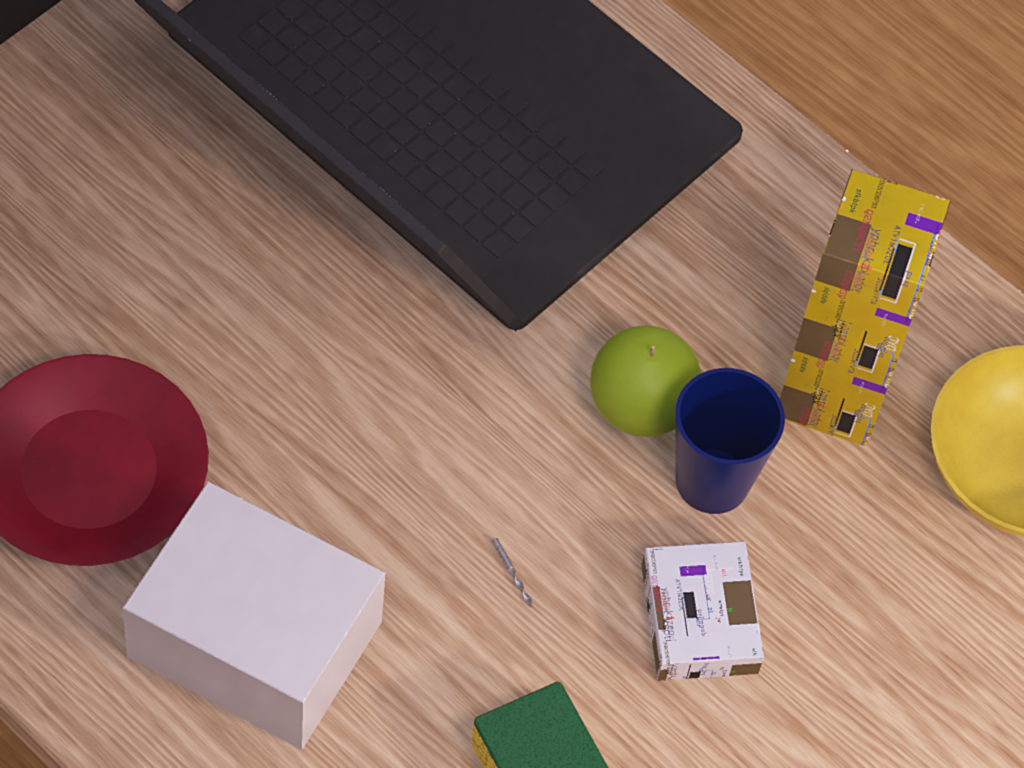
1. The plate located at [96, 459] is how far from the camera? Answer in cm.
205
2. Camera-to-cup located at [726, 432] range? Answer in cm.
207
3. Could you estimate how far the spot at pixel [528, 573] is from the camera? Answer in cm.
204
4. depth of the spot at pixel [734, 613]
Answer in cm.
200
